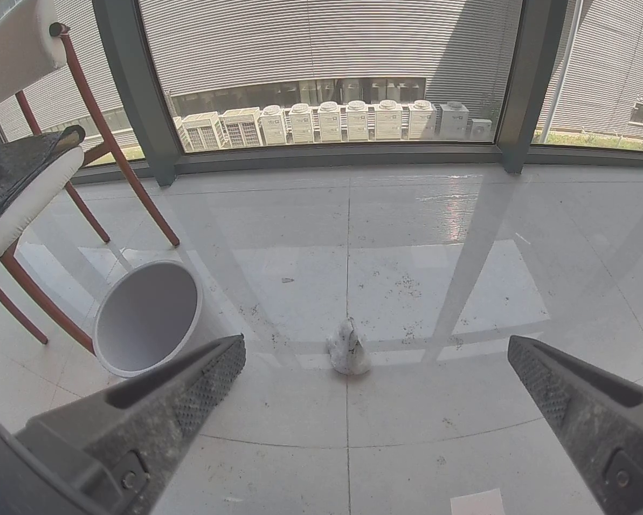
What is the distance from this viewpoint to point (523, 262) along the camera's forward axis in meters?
0.664

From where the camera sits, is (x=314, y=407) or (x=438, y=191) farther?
(x=438, y=191)

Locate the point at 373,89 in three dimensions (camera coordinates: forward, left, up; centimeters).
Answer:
(89.1, -17.6, 61.1)

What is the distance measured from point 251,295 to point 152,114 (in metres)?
0.834

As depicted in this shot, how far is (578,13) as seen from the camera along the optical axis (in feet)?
1.560

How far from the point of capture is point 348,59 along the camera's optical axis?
0.817 meters

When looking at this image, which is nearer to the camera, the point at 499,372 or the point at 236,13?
the point at 499,372

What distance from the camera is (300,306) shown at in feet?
2.316

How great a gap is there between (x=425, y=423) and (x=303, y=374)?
0.270 meters

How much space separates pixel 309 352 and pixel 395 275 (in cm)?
28.8

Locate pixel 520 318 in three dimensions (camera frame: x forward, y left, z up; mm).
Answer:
(577, -475, -169)

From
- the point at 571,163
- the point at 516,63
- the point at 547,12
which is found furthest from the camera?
the point at 571,163

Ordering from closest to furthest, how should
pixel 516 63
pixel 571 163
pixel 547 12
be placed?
pixel 547 12 → pixel 516 63 → pixel 571 163

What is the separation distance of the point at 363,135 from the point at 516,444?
1.089 meters

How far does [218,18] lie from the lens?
2.443 ft

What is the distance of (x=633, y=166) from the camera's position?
2.680ft

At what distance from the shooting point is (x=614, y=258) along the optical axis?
1.936 feet

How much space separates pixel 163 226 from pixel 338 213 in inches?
21.73

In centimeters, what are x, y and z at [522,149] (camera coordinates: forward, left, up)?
(82.4, -75.6, 39.3)

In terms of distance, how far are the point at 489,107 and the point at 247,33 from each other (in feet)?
3.178

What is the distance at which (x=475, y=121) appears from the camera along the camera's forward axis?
92.2cm

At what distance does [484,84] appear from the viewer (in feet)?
2.630

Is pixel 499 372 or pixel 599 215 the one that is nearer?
pixel 499 372
